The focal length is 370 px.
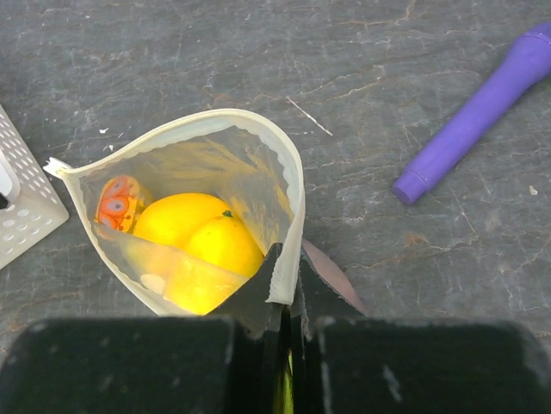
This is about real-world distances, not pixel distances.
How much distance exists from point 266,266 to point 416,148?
30.1cm

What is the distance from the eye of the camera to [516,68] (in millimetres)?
344

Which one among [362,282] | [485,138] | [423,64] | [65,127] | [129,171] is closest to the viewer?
[129,171]

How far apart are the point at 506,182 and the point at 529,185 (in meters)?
0.021

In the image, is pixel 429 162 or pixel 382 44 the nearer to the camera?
pixel 429 162

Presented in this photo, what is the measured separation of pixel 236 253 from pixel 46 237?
0.895ft

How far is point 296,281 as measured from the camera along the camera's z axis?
102 mm

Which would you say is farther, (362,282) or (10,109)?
(10,109)

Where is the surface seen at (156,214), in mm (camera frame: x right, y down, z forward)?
(-72, 5, 230)

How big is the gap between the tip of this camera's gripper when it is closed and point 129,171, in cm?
10.8

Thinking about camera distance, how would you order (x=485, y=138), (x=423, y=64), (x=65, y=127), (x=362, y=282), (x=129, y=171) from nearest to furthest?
1. (x=129, y=171)
2. (x=362, y=282)
3. (x=485, y=138)
4. (x=423, y=64)
5. (x=65, y=127)

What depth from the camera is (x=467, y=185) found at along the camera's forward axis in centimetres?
35.0

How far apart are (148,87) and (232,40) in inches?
4.45

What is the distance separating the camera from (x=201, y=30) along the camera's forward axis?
17.96 inches

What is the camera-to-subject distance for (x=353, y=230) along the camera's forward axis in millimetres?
350

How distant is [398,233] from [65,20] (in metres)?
0.492

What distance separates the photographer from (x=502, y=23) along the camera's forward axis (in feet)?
1.334

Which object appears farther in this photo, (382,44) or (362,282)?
(382,44)

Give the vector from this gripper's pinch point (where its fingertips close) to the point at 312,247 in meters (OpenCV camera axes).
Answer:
(0.030, 0.020, 0.197)

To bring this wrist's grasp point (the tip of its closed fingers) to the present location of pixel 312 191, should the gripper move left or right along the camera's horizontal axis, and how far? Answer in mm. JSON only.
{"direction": "right", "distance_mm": 32}

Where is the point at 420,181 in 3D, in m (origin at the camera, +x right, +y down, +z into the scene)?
(0.131, -0.023, 0.330)

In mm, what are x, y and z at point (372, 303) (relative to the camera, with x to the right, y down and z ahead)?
(86, 85, 326)

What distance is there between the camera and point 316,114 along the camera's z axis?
397mm

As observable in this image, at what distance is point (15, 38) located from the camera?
0.490m

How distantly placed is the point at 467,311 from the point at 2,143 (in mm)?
444

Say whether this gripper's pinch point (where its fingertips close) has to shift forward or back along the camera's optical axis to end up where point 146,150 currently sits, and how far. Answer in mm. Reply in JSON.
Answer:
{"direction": "forward", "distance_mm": 43}

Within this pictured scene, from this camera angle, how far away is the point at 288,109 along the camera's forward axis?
0.403 m
